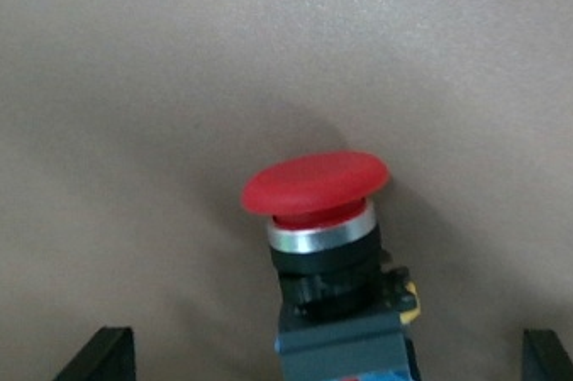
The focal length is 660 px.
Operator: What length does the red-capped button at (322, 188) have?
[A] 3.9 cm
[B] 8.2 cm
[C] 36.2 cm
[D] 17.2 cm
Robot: A
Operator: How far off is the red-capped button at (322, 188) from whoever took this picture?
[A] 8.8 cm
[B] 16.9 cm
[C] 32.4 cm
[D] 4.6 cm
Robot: B
